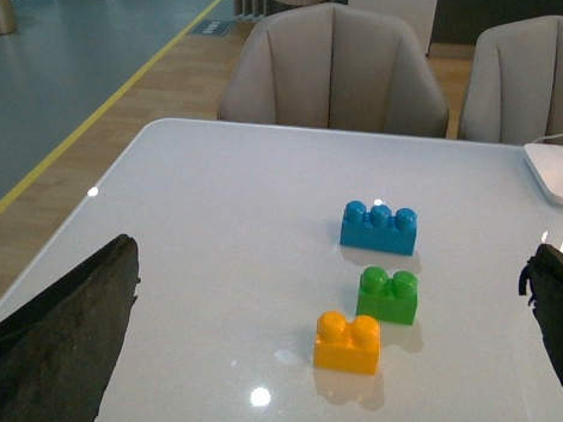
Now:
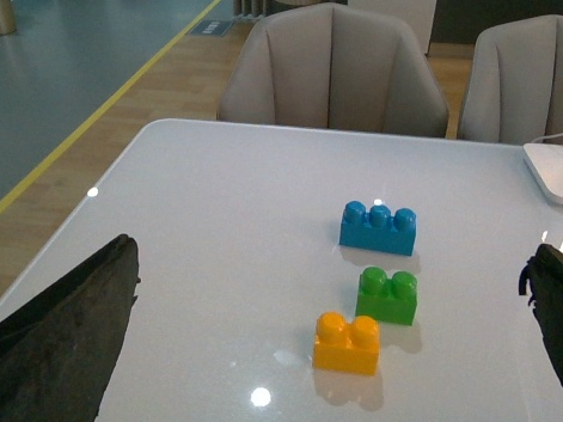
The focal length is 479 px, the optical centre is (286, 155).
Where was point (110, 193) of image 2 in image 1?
[110, 192]
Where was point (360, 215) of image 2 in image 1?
[361, 215]
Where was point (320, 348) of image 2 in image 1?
[321, 347]
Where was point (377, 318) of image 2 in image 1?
[377, 318]
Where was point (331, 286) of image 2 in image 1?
[332, 285]
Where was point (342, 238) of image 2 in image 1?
[343, 238]
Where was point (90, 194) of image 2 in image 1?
[90, 193]
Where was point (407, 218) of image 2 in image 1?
[407, 218]
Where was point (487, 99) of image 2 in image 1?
[487, 100]
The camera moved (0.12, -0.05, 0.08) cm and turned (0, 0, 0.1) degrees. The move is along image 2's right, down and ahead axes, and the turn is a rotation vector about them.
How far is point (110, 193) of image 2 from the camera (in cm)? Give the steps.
In image 1: (110, 192)
Lens distortion: small
With the camera's turn undone = (110, 192) rotated by (0, 0, -0.1) degrees = (110, 192)
Disparity in y = 192 - 193 = -1 px, too small to triangulate
Depth ≈ 73.9 cm
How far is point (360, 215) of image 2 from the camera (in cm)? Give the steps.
In image 1: (361, 215)
Lens distortion: small
With the camera's turn undone = (361, 215) rotated by (0, 0, -0.1) degrees = (361, 215)
Disparity in x = 361 - 360 = 1 px, too small to triangulate
Depth ≈ 60.4 cm
